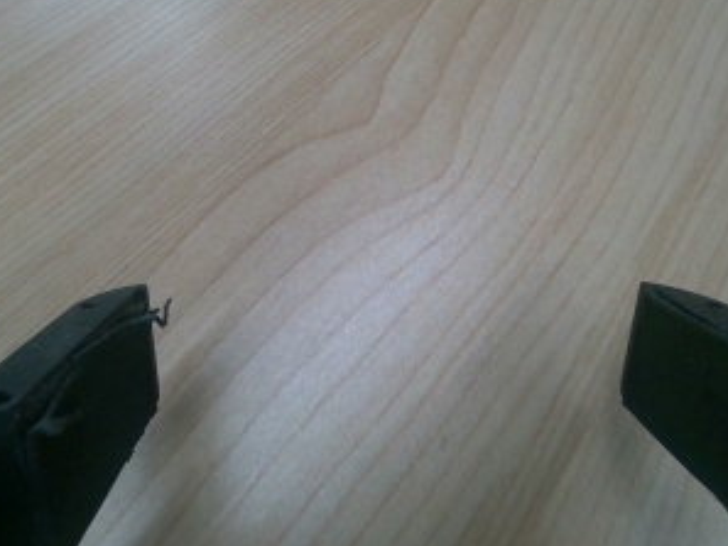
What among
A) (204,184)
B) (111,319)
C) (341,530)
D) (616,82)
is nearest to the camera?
(111,319)

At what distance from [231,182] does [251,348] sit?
0.043m

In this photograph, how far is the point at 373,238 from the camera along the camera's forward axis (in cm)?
12.5

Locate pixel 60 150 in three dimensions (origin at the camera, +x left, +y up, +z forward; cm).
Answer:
(7.8, 3.2, 13.2)

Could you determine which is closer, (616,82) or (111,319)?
(111,319)

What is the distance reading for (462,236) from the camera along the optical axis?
0.414ft

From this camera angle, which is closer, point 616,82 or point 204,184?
point 204,184

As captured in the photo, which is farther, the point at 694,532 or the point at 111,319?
the point at 694,532

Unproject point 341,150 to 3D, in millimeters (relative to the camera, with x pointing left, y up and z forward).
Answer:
(6, 31, 135)

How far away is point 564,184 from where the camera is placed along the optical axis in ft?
0.437

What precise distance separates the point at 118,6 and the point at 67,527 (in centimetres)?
14.9

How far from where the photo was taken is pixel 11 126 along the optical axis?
13.5 cm

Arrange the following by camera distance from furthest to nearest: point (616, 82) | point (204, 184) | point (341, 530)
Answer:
point (616, 82) → point (204, 184) → point (341, 530)

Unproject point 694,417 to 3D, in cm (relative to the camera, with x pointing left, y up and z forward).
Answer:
(-4.8, -2.1, 8.0)

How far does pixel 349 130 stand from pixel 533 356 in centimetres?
7.1

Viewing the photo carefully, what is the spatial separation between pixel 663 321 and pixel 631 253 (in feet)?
0.145

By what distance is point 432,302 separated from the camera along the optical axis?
0.390 feet

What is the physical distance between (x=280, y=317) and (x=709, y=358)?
0.253 feet

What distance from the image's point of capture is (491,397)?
112 millimetres

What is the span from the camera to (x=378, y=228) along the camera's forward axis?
0.414ft

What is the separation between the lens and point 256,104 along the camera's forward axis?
0.141 meters

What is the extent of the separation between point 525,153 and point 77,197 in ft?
0.368

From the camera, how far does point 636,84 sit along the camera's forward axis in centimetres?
15.0
